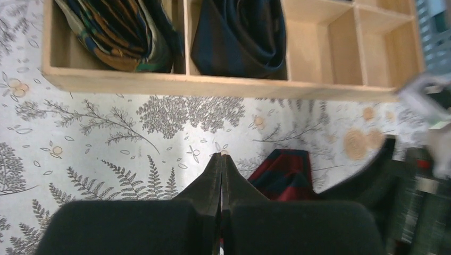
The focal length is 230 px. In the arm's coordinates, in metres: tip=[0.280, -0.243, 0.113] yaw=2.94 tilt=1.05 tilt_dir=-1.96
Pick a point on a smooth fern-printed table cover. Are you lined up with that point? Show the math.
Smooth fern-printed table cover: at (116, 146)
Where the gripper would land if it went straight down: (193, 160)
Error right in the picture ≈ -0.077 m
Error up in the picture ≈ 0.014 m
Picture right, in the arm's axes = (cos(yaw), sin(yaw)) = (cos(2.94), sin(2.94)) = (-0.980, 0.200)
Picture up, in the arm's axes = (-sin(yaw), cos(yaw)) = (-0.200, -0.980)
Move = error right × picture right + error up × picture up = -0.077 × (-0.980, 0.200) + 0.014 × (-0.200, -0.980) = (0.073, -0.029) m
Target = tip + move = (0.280, -0.243) + (0.073, -0.029) = (0.353, -0.272) m
Distance to move = √(0.073² + (-0.029)²) = 0.079 m
Lined up (within 0.02 m)? 0.079 ≥ 0.02, so no
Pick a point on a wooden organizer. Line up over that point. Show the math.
Wooden organizer: at (354, 52)
Where the gripper would land if it went straight down: (193, 160)
Error right in the picture ≈ 0.196 m
Error up in the picture ≈ 0.138 m
Picture right, in the arm's axes = (cos(yaw), sin(yaw)) = (cos(2.94), sin(2.94)) = (-0.980, 0.200)
Picture up, in the arm's axes = (-sin(yaw), cos(yaw)) = (-0.200, -0.980)
Move = error right × picture right + error up × picture up = 0.196 × (-0.980, 0.200) + 0.138 × (-0.200, -0.980) = (-0.220, -0.096) m
Target = tip + move = (0.280, -0.243) + (-0.220, -0.096) = (0.060, -0.339) m
Distance to move = √((-0.220)² + (-0.096)²) = 0.240 m
Lined up before the move (within 0.02 m)? 0.240 ≥ 0.02, so no
